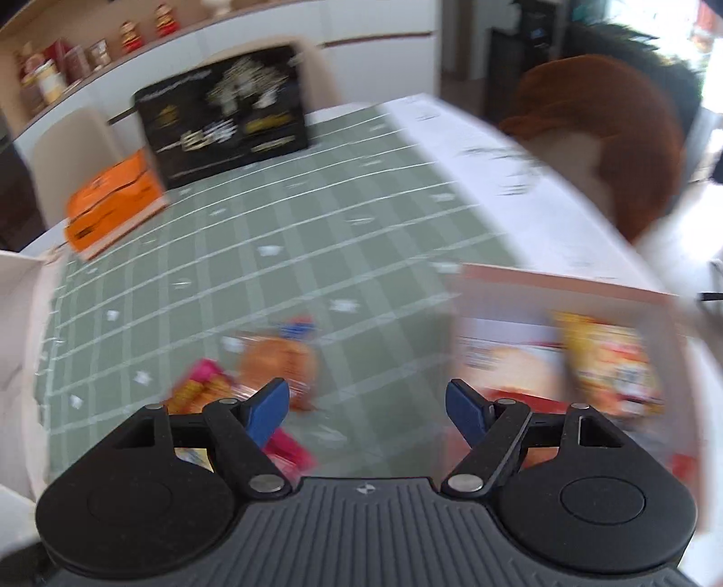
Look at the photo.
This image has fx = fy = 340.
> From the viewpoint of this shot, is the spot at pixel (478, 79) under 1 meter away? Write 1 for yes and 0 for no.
0
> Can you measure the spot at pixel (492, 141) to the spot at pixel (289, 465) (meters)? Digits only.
0.469
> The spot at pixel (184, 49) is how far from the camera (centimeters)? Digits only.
73.6
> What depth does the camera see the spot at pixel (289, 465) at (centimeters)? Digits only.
20.7
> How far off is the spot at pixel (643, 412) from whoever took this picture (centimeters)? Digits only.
17.0
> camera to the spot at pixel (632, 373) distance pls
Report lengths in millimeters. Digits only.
182
